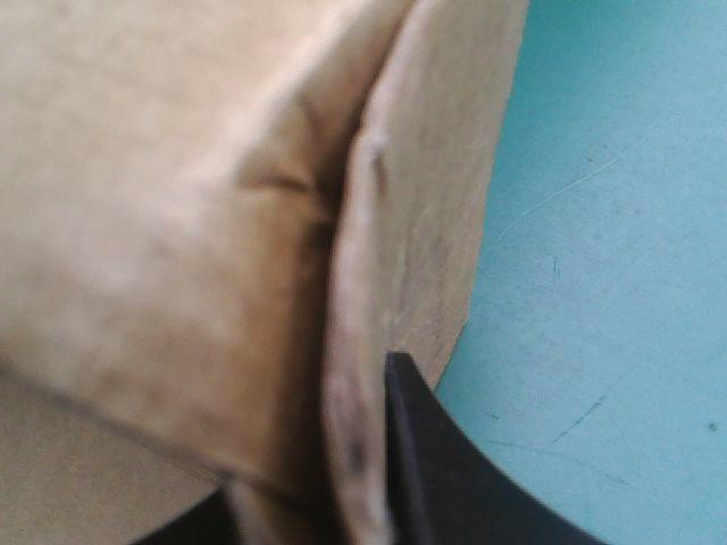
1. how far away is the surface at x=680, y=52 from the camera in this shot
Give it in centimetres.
about 25.9cm
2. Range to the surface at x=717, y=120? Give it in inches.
about 9.5in
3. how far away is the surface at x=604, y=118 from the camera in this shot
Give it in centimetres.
about 25.2cm
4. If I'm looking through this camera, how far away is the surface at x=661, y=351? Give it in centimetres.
about 20.8cm
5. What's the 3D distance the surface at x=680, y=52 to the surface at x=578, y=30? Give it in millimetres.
about 47mm
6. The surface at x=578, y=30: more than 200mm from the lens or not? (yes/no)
yes
